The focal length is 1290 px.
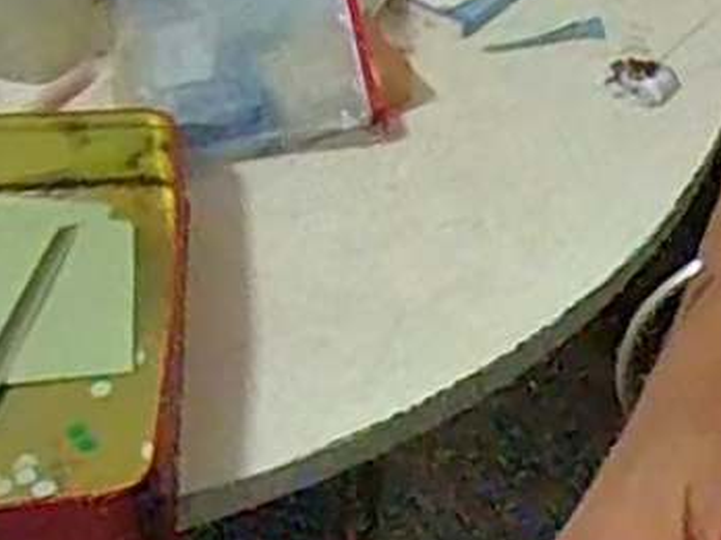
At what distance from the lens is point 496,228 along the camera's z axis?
28.31 inches

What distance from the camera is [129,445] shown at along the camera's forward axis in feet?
2.03

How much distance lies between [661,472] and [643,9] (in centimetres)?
66.0

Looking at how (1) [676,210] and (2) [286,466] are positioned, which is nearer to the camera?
(2) [286,466]

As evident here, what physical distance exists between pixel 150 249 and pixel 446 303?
0.559ft

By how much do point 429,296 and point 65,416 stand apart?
0.637ft

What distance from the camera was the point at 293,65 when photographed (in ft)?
2.52

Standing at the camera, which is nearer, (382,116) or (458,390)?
(458,390)

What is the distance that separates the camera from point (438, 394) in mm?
645

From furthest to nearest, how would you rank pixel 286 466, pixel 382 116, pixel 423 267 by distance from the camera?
pixel 382 116 > pixel 423 267 > pixel 286 466

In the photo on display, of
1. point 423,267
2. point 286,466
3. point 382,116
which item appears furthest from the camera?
point 382,116

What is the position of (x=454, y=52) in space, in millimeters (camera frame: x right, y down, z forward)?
(62, -142, 831)

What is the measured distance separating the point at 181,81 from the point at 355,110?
10.4 cm

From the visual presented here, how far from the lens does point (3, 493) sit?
595 millimetres

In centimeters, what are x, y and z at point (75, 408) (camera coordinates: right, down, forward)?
(-13.5, 6.6, 62.4)

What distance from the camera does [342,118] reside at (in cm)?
75.7

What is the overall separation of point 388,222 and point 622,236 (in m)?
0.13

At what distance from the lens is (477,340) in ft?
2.16

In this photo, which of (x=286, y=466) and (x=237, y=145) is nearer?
(x=286, y=466)

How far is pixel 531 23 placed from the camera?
0.86m

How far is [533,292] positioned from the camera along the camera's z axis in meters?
0.68

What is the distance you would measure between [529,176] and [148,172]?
22.0 centimetres

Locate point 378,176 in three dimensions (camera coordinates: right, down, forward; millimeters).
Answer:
(11, -55, 753)
